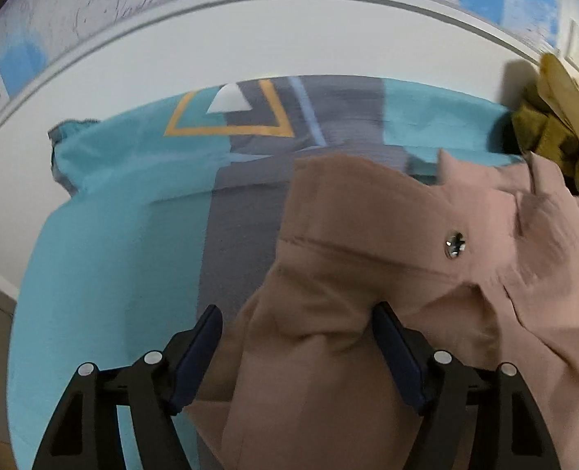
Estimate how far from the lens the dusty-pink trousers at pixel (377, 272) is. 0.100 meters.
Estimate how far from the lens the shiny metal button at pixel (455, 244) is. 0.111 meters.
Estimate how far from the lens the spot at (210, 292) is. 0.159 meters.
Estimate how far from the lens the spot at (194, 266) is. 0.171 meters.
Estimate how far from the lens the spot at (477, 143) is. 0.259 meters.
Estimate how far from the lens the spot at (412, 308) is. 0.106 meters.
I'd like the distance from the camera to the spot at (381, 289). 0.103 meters.
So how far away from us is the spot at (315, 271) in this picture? 0.097 meters.
